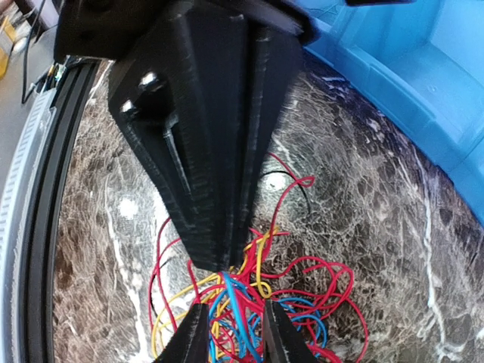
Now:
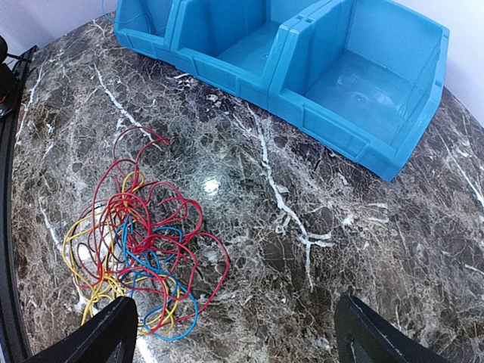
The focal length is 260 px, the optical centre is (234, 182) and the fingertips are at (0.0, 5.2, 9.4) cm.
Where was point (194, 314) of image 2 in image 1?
out of view
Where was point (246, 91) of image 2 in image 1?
[431, 140]
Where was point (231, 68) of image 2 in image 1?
[422, 102]
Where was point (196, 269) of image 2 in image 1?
out of view
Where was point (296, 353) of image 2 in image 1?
out of view
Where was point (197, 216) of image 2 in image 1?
[337, 294]
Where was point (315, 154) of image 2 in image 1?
[474, 244]
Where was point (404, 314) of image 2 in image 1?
out of view
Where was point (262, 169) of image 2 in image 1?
[423, 249]
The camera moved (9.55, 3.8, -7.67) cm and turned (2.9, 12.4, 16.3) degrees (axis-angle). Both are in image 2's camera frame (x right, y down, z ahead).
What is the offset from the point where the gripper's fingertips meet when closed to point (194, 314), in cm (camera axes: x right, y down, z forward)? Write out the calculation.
Match in image 1: out of view, so can't triangulate
Estimated depth ≈ 20.8 cm
Right of the camera ≈ -3.6 cm
Down from the camera ≈ 11.8 cm
From the fingertips = (right, down, depth) − fingertips = (-3.6, 11.8, 20.8) − (0.0, 5.2, 9.4) = (-3.6, 6.6, 11.4) cm
Between the fingers? no
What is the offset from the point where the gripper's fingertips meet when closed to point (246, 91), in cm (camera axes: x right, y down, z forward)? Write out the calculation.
Match in image 1: (431, 140)
Lens distortion: too large to triangulate
Estimated depth ≈ 27.5 cm
Right of the camera ≈ 1.3 cm
Down from the camera ≈ -10.0 cm
From the fingertips = (right, down, depth) − fingertips = (1.3, -10.0, 27.5) − (0.0, 5.2, 9.4) = (1.3, -15.2, 18.1) cm
Between the fingers? no
